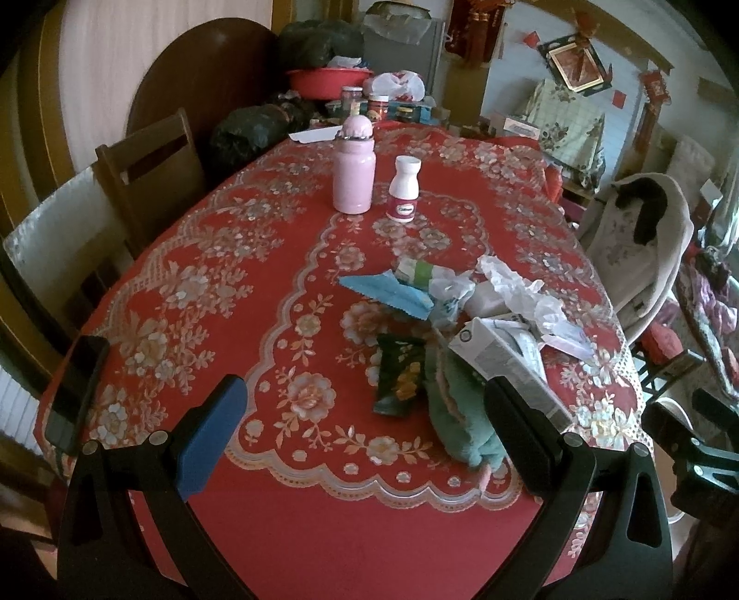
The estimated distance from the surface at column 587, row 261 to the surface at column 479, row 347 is 453 millimetres.
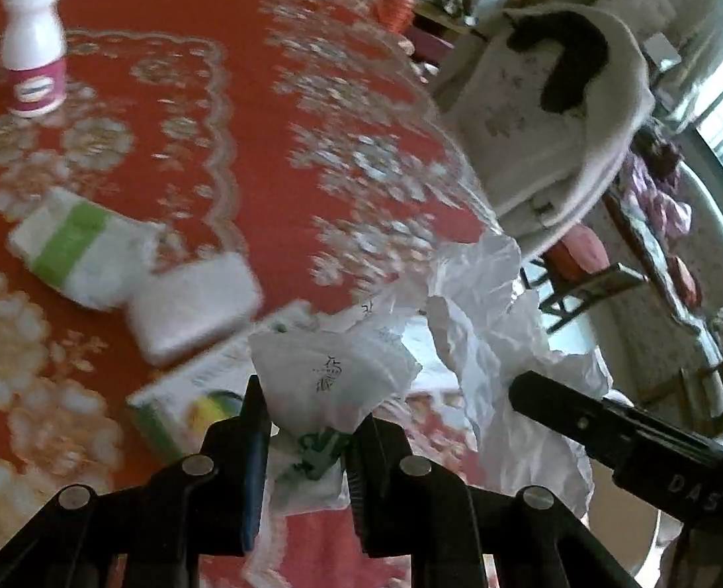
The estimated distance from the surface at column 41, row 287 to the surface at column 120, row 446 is 97 millimetres.
